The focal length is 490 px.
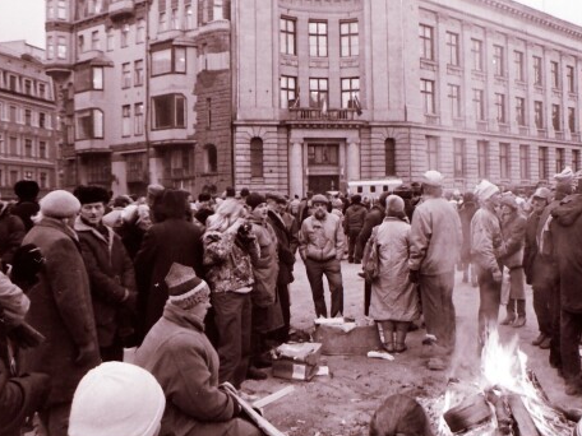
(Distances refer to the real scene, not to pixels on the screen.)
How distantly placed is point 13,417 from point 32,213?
17.0 feet

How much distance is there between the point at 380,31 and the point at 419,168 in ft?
28.6

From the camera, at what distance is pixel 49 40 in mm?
39998

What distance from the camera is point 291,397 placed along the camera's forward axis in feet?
18.8

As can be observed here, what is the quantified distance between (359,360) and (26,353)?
4.40m

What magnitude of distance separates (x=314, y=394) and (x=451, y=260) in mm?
2652

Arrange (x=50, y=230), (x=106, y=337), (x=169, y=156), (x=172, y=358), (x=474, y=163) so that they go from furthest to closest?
(x=169, y=156), (x=474, y=163), (x=106, y=337), (x=50, y=230), (x=172, y=358)

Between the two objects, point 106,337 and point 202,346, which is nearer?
point 202,346

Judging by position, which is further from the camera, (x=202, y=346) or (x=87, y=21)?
(x=87, y=21)

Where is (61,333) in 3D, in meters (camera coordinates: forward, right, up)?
(3.84, -1.70, -0.86)

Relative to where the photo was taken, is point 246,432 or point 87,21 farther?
point 87,21

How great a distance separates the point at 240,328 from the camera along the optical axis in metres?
5.84

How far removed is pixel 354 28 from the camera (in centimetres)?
3093

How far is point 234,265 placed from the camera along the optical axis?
5.76m

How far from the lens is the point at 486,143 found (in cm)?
2862

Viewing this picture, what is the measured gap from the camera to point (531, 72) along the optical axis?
28.7m

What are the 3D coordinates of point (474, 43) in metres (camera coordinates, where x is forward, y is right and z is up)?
(31.00, 11.89, 11.31)

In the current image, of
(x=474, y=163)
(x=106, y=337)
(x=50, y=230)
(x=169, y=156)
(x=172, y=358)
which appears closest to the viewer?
(x=172, y=358)

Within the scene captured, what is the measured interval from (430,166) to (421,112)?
342 cm

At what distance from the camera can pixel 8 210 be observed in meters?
5.68

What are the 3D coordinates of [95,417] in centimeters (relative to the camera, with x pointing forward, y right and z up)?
(178, -67, -68)

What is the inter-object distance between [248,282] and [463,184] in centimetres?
2124

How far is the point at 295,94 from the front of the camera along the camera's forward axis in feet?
101
